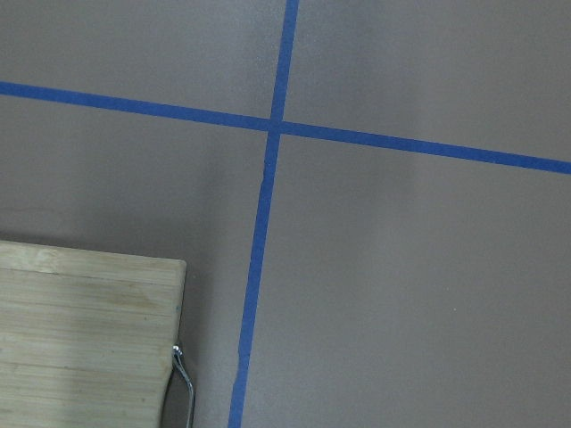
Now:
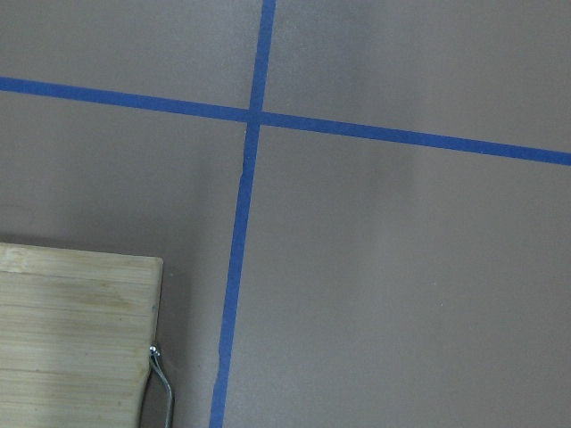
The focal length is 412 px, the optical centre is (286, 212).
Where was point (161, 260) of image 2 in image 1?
[184, 263]
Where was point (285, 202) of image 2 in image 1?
[304, 208]
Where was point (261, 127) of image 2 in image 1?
[282, 135]
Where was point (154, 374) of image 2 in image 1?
[176, 373]
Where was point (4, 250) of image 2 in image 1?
[36, 251]
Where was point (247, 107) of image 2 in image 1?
[268, 117]
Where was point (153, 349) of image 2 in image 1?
[176, 348]
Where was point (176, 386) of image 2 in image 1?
[196, 384]
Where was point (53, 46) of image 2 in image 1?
[84, 57]
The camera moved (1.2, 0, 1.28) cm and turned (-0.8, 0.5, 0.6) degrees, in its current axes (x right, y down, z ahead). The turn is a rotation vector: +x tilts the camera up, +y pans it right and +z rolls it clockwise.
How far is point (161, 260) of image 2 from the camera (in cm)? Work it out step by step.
In image 1: (184, 263)
Lens distortion: small
With the camera's turn undone = (184, 263) rotated by (0.8, -0.5, -0.6) degrees = (181, 258)
Parallax in x = 181 - 161 = 20 px
Pixels from centre = 181 - 286 = -105 px
Depth = (focal length * move right - pixels from centre * move ahead) / parallax = (412 * 1.2 - (-105) * 1.28) / 20 = (494.4 - (-134.4)) / 20 = 628.8 / 20 = 31.4 cm
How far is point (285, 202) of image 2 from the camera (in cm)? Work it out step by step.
In image 1: (304, 208)
Lens distortion: small
With the camera's turn undone = (304, 208) rotated by (0.8, -0.5, -0.6) degrees = (300, 202)
Parallax in x = 300 - 285 = 15 px
Pixels from centre = 300 - 286 = 14 px
Depth = (focal length * move right - pixels from centre * move ahead) / parallax = (412 * 1.2 - 14 * 1.28) / 15 = (494.4 - 17.92) / 15 = 476.48 / 15 = 31.8 cm
